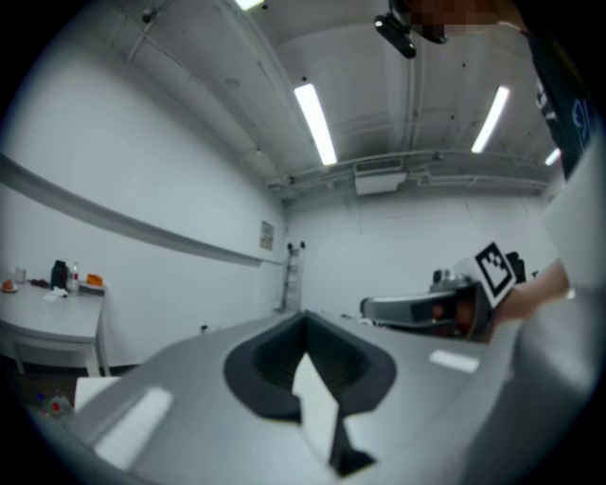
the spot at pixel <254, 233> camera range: 248.9 centimetres.
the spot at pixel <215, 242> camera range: 173.2 centimetres.
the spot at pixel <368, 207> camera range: 295.6 centimetres.
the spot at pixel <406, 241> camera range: 251.6 centimetres.
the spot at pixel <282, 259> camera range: 331.1 centimetres.
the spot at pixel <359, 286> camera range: 264.3 centimetres.
